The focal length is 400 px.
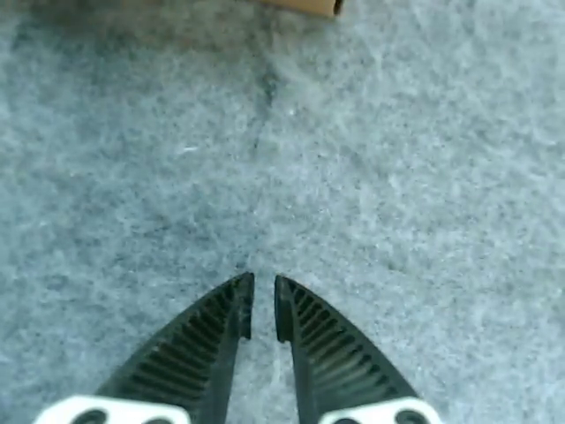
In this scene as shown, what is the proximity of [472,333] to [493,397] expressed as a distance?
0.022 meters

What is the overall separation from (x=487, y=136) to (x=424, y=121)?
0.024 meters

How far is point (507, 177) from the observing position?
145mm

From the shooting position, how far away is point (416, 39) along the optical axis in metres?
0.149

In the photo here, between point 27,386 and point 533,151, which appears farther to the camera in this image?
point 533,151

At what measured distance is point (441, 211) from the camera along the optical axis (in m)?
0.142

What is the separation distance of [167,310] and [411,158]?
0.326 feet

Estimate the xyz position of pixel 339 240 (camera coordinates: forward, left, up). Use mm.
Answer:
(138, -16, -10)

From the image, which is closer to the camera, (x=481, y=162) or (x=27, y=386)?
(x=27, y=386)

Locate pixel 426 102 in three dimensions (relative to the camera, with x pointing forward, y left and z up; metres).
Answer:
(0.146, -0.049, 0.040)

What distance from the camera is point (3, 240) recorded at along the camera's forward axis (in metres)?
0.129

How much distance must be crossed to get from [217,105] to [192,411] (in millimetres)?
99

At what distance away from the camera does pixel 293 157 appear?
0.140 meters

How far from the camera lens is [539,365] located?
13.8 cm

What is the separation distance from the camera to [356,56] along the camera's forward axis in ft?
0.480

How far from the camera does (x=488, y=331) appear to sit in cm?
13.8

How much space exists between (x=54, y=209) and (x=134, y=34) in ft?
0.219

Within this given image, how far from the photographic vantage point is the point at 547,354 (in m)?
0.139

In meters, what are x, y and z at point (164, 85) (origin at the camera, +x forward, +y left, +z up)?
(0.140, 0.045, 0.045)

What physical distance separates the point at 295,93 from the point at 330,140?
0.83 inches
